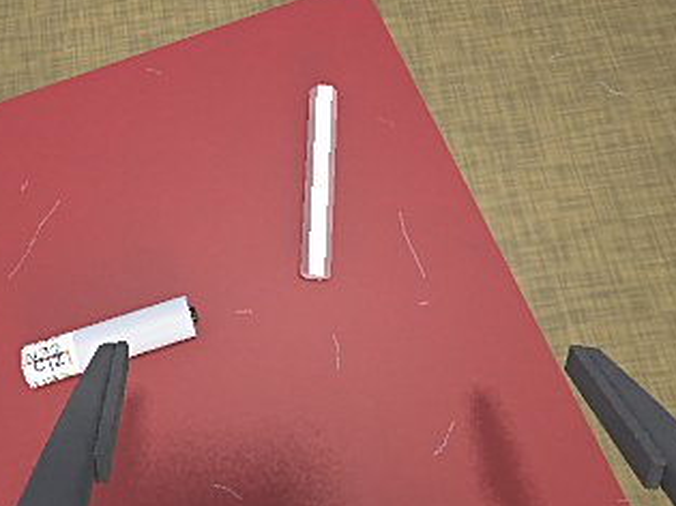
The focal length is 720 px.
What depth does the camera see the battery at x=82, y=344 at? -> The battery at x=82, y=344 sits about 18cm away.
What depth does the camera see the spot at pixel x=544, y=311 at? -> The spot at pixel x=544, y=311 sits about 20cm away.
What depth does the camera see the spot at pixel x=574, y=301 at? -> The spot at pixel x=574, y=301 sits about 20cm away.
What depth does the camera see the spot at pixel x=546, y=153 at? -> The spot at pixel x=546, y=153 sits about 21cm away.
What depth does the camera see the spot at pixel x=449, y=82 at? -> The spot at pixel x=449, y=82 sits about 21cm away.
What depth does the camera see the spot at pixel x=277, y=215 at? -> The spot at pixel x=277, y=215 sits about 20cm away.
